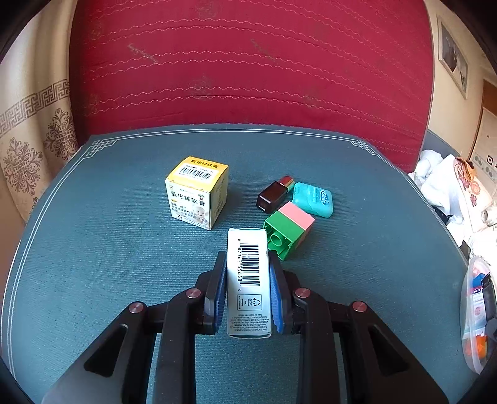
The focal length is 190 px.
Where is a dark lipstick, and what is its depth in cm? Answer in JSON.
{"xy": [275, 194], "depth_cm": 20.7}
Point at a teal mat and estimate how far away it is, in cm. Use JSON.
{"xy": [109, 249], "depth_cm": 15.0}
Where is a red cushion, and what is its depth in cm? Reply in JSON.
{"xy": [248, 68], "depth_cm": 39.4}
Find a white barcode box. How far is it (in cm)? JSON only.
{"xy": [248, 280], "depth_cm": 9.8}
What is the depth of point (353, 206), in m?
0.238
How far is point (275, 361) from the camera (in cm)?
10.2
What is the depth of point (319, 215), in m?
0.214
